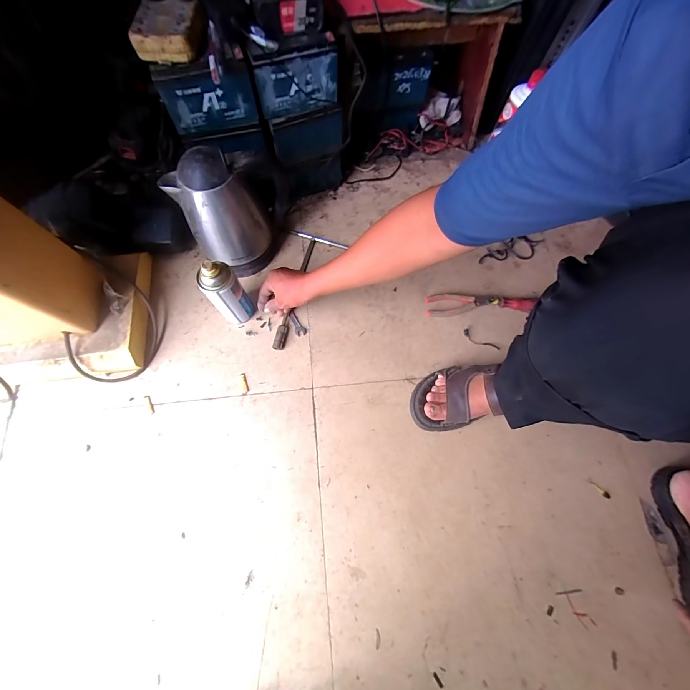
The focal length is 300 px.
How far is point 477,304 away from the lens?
2.221 feet

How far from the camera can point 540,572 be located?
0.52 metres

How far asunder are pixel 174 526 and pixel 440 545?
0.48 meters

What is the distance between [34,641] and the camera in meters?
0.50

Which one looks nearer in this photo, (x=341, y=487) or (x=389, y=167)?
(x=341, y=487)

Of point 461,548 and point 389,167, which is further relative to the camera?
point 389,167

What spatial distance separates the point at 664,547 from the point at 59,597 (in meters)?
1.07

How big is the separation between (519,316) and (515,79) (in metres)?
0.61

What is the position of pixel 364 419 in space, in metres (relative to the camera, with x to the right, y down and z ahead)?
(0.039, 0.149, 0.600)

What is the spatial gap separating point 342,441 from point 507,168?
1.631ft

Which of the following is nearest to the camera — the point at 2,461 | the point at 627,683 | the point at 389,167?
the point at 627,683

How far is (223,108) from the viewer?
54.1cm

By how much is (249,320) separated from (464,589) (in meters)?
0.65

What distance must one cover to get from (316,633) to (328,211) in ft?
2.83

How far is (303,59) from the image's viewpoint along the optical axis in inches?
20.60

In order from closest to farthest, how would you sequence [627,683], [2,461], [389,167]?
[627,683] < [2,461] < [389,167]

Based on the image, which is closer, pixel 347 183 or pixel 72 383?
pixel 72 383

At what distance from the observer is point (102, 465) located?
1.871 ft

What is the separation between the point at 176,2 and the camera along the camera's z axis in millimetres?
474

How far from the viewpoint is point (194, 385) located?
0.61 metres

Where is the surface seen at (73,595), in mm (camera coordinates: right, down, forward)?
(-465, 431, 515)

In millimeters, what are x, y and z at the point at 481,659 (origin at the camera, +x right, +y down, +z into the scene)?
(221, 508, 485)

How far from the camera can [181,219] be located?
0.68 m
